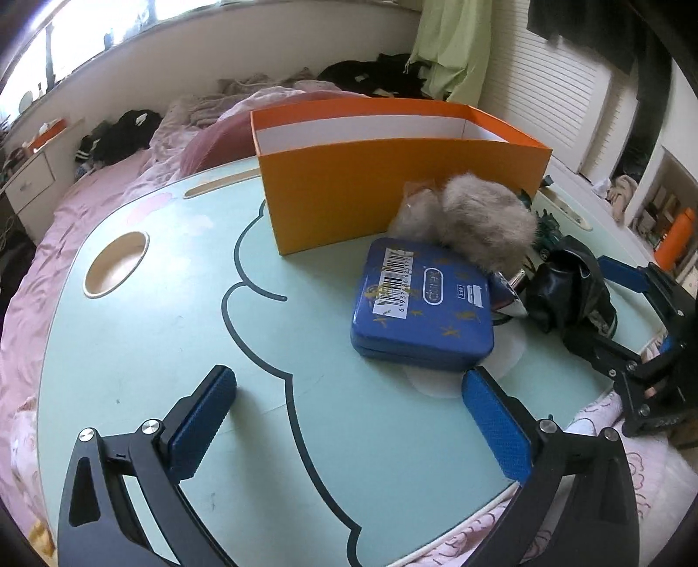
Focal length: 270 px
Depth comparison of the surface at (447,313) and the surface at (350,316): the farther is the surface at (350,316).
Comparing how far the surface at (487,462) and the surface at (288,353) are from the camera, the farther is the surface at (288,353).
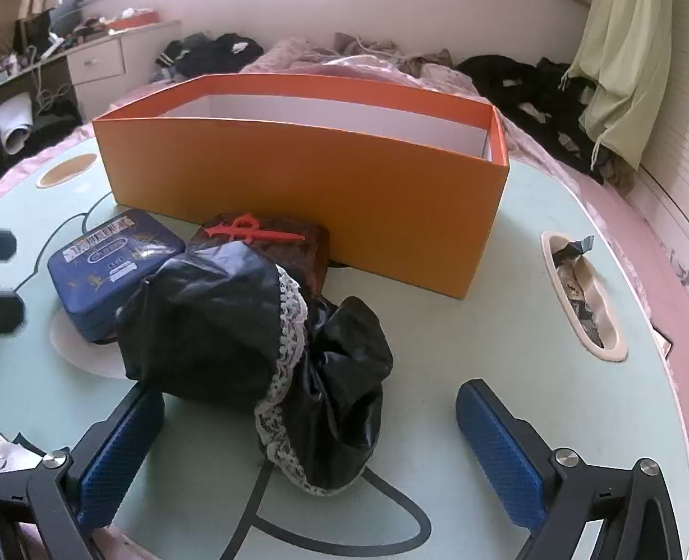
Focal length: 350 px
Depth comparison of the surface at (405,517) and the surface at (395,372): the farther is the surface at (395,372).
Comparing how far the surface at (492,19) and the surface at (596,299) are from the camera, the farther is the surface at (492,19).
